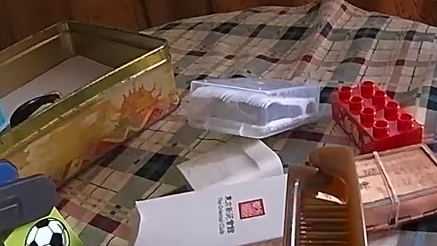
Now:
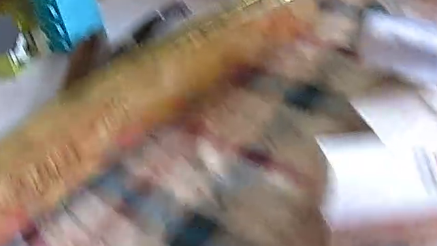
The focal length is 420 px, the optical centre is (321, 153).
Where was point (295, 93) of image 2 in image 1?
[148, 163]
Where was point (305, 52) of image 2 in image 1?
[163, 126]
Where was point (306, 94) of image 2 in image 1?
[163, 163]
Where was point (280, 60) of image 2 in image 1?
[138, 136]
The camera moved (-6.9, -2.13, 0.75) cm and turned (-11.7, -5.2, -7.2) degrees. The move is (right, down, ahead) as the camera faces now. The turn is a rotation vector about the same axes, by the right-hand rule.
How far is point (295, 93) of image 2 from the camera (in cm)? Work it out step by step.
In image 1: (148, 163)
Lens distortion: too large to triangulate
Depth ≈ 24.7 cm
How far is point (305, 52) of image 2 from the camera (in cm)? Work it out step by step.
In image 1: (163, 126)
Lens distortion: too large to triangulate
Depth ≈ 27.6 cm
